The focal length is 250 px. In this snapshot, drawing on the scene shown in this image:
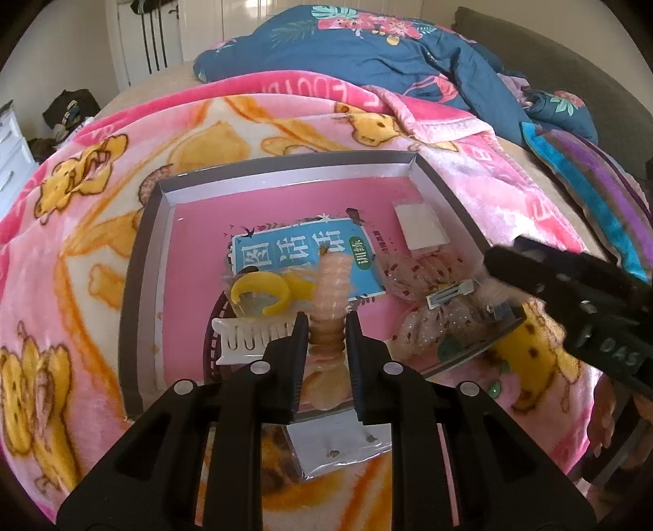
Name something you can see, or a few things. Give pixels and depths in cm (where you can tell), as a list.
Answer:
- pink cartoon-print blanket (74, 228)
- shallow grey-walled tray (155, 228): 20.0 cm
- small white card (420, 224): 22.7 cm
- small clear packet (335, 453)
- yellow crescent clip (262, 294): 15.3 cm
- peach spiral hair tie (333, 282)

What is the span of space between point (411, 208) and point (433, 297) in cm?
11.0

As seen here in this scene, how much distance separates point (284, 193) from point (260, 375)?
21.7cm

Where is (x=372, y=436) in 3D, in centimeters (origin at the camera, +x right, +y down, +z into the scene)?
(2.9, 11.0, 12.7)

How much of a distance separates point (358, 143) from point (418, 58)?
1.056 ft

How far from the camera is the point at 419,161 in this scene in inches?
10.75

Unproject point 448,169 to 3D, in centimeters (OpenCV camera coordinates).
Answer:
(16.7, -12.4, 29.9)

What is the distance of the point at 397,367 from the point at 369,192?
0.225m

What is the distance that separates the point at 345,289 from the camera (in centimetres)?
12.3

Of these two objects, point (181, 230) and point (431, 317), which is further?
point (181, 230)

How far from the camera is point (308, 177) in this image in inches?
10.53

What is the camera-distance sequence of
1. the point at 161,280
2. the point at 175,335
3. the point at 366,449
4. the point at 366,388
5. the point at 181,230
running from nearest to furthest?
the point at 366,388 < the point at 366,449 < the point at 175,335 < the point at 161,280 < the point at 181,230

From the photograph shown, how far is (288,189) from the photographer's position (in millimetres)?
264

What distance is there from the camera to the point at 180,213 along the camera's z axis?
234 mm

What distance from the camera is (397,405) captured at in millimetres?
64

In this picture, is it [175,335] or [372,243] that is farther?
[372,243]

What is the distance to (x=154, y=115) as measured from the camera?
1.097 feet

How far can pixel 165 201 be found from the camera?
0.741 feet
